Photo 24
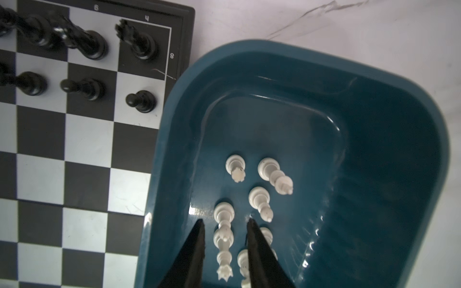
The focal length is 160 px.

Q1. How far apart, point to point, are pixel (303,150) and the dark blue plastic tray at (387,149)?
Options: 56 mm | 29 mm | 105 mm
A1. 56 mm

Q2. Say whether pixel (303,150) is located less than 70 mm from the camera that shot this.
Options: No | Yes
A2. No

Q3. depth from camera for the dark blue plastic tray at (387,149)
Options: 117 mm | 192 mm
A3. 117 mm

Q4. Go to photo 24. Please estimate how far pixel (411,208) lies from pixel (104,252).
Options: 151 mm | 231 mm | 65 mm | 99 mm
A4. 231 mm

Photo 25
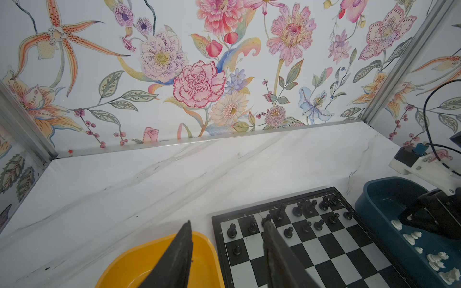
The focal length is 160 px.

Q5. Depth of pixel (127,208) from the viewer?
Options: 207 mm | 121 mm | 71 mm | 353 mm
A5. 353 mm

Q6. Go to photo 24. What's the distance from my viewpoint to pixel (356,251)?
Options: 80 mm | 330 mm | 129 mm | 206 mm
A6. 129 mm

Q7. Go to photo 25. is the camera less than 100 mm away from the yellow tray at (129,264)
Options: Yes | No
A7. No

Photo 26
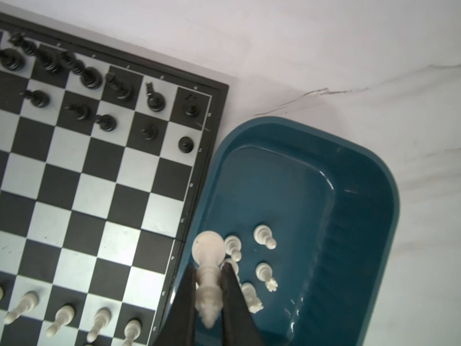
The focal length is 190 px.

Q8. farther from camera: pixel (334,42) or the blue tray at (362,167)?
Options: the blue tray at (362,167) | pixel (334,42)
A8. pixel (334,42)

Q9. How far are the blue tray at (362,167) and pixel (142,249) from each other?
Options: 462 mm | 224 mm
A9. 224 mm

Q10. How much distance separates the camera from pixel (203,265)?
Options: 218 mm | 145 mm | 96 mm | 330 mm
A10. 96 mm

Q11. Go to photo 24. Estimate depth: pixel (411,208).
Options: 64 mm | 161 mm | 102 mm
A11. 102 mm

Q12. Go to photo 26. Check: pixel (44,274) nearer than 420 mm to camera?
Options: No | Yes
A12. Yes

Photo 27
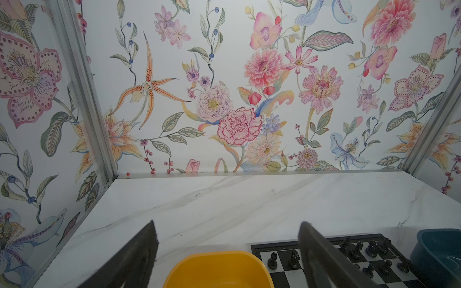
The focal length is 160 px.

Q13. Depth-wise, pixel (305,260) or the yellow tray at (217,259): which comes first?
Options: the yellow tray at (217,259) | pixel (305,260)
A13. pixel (305,260)

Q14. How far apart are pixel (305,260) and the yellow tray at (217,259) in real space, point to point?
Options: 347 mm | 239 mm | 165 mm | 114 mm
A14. 239 mm

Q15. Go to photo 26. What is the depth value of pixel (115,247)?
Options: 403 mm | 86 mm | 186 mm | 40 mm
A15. 186 mm

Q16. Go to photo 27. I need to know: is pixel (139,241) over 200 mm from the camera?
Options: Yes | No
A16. No

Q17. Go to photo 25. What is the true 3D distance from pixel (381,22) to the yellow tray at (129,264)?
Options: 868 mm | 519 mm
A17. 868 mm

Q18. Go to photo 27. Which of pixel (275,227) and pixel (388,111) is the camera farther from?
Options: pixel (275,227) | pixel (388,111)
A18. pixel (388,111)

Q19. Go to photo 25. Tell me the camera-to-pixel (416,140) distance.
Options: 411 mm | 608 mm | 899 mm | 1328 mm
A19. 608 mm

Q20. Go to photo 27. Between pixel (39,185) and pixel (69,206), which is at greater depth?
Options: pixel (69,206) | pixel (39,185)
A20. pixel (69,206)

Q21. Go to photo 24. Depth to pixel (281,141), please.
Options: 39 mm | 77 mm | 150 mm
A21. 150 mm

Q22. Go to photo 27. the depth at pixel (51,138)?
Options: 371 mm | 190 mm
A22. 371 mm

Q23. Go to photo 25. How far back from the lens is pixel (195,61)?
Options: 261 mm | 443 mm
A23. 443 mm

